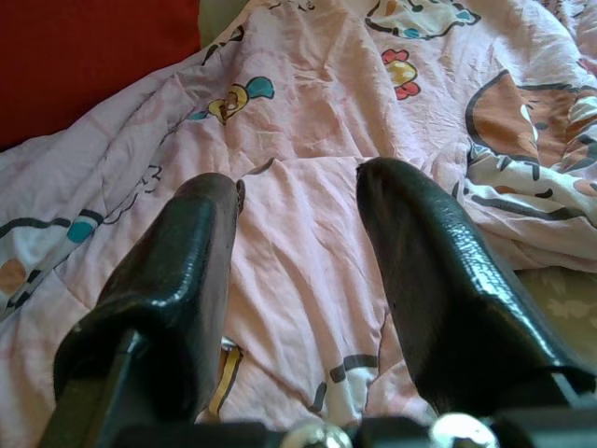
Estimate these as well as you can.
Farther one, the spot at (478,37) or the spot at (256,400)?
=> the spot at (478,37)
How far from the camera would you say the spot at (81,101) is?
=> 518 millimetres
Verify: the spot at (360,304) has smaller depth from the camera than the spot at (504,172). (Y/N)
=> Y
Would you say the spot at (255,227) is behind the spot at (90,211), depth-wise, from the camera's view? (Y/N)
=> N
